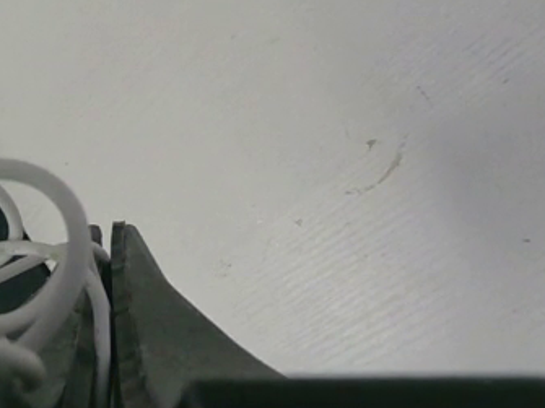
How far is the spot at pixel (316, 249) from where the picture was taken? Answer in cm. 41.2 centimetres
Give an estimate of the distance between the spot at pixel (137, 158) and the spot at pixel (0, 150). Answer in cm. 11.8 centimetres
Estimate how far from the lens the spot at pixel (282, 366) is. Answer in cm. 43.2 centimetres
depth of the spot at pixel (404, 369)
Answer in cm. 40.6 centimetres
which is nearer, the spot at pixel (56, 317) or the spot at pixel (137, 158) The spot at pixel (56, 317)
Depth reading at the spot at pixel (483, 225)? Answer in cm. 37.9 centimetres
